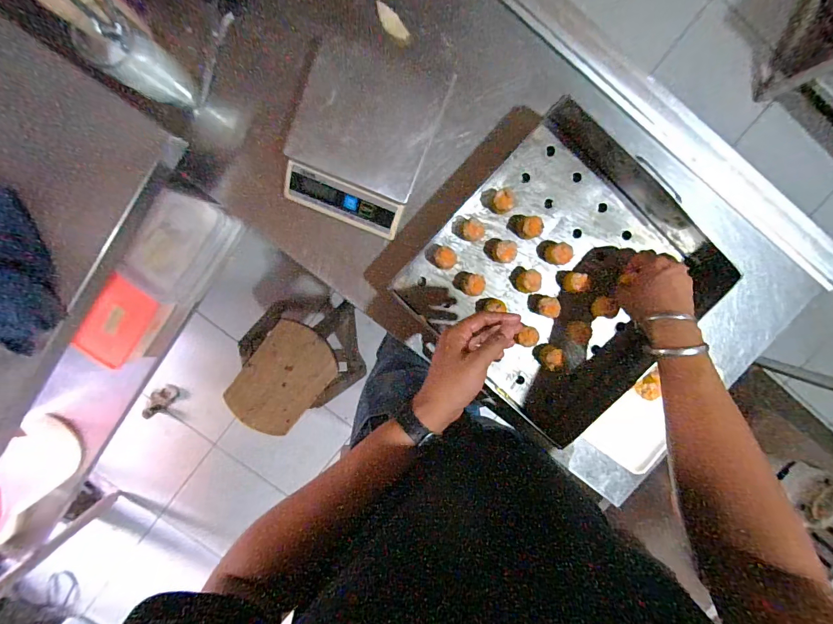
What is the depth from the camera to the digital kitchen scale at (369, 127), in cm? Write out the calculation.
Opposite edges: (395, 42), (326, 215)
True size parallel to the image plane ≈ 26.4 cm
Apparent size = √((395 - 326)² + (215 - 42)²) = 186 px
Focal length ≈ 370 px
Depth = focal length · true size / apparent size = 370 · 26.4 / 186 = 52.5 cm
